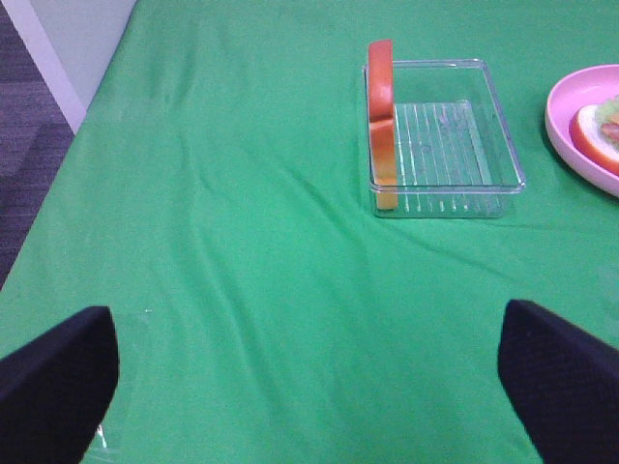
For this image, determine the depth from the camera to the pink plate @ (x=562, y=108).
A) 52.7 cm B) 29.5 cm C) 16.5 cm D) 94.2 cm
A
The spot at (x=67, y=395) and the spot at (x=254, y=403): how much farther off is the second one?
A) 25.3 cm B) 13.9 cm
A
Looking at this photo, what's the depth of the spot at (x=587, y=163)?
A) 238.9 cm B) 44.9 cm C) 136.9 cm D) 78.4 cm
B
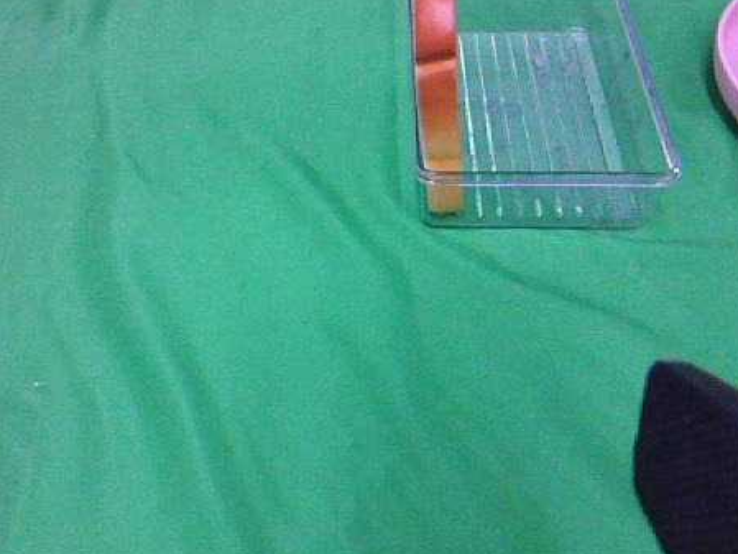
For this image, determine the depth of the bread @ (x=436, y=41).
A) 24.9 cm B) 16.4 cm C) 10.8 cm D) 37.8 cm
D
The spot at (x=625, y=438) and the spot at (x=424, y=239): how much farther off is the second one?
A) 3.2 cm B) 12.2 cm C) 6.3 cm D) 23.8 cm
C
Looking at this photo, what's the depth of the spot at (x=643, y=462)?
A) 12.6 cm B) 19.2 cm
A
